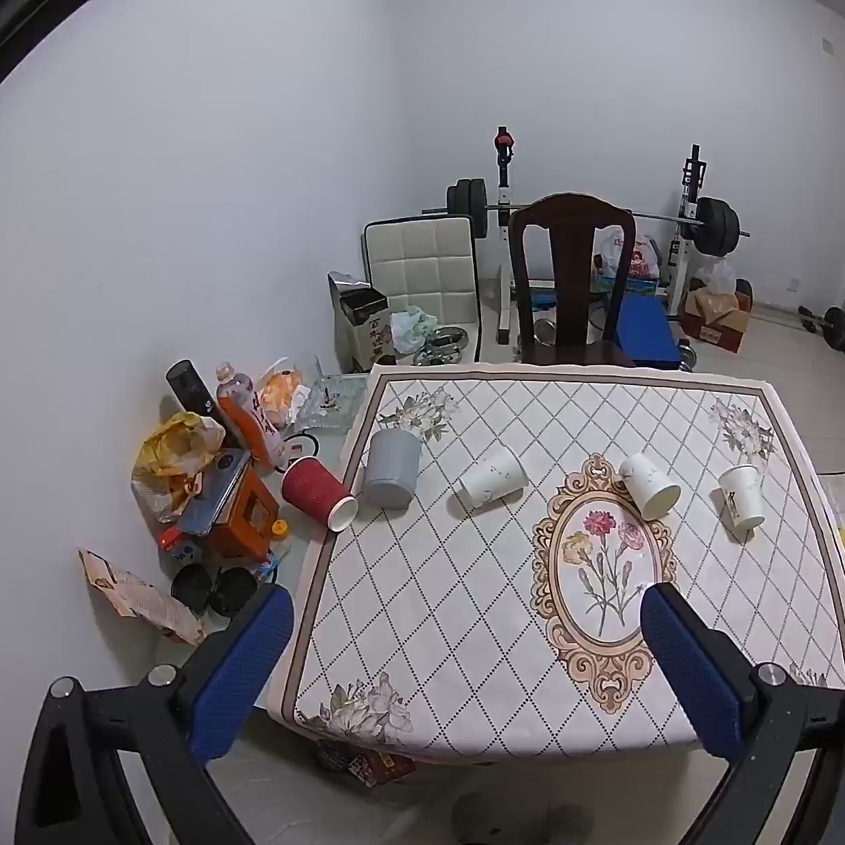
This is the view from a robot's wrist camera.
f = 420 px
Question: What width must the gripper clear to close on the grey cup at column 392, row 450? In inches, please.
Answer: 3.1 in

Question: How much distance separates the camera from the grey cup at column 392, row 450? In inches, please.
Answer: 25.0 in

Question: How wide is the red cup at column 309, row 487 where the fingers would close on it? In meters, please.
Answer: 0.073 m

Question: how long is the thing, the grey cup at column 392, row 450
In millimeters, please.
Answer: 126 mm

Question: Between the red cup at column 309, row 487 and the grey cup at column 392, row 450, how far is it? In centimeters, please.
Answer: 14.1 cm

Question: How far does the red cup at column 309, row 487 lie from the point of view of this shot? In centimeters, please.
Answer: 61.0 cm

